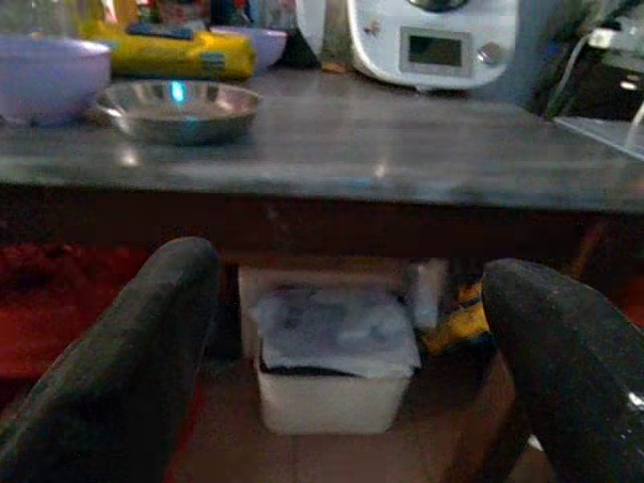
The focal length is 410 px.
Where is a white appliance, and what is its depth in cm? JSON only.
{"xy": [424, 44], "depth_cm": 68.0}
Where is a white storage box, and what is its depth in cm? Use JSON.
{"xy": [365, 401], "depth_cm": 83.7}
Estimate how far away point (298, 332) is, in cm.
80.5
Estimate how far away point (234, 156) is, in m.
0.359
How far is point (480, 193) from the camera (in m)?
0.351
